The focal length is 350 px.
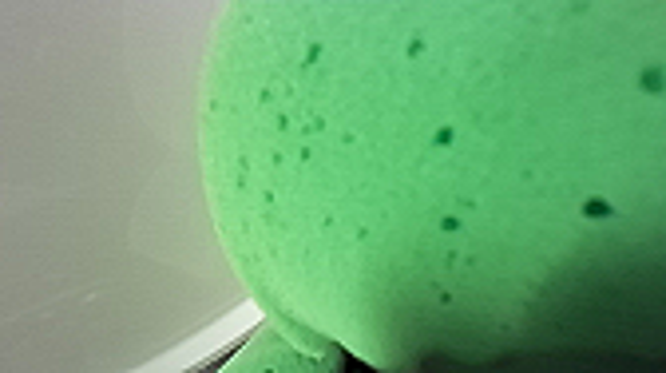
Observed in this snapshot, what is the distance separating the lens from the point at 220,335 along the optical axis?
22.4 cm

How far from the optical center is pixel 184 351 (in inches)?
8.63
